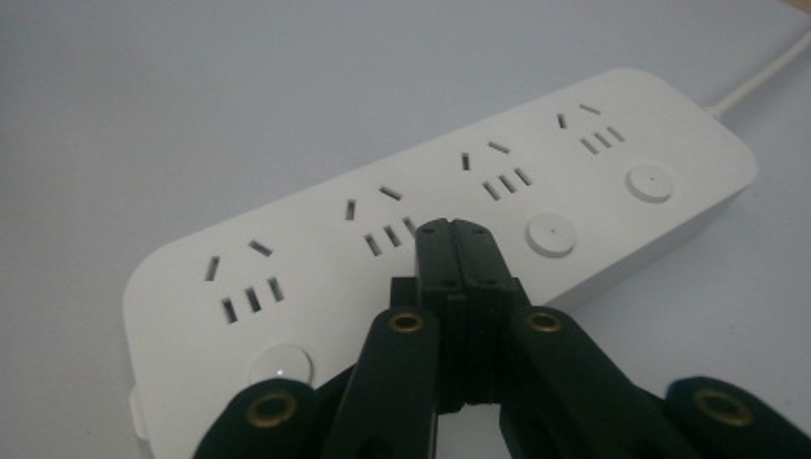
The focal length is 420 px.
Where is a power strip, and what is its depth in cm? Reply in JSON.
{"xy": [595, 173], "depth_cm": 13.7}
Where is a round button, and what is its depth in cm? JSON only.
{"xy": [549, 230], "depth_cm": 12.3}
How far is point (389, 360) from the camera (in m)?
0.061
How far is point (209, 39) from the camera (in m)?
0.220
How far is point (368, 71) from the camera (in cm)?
21.0
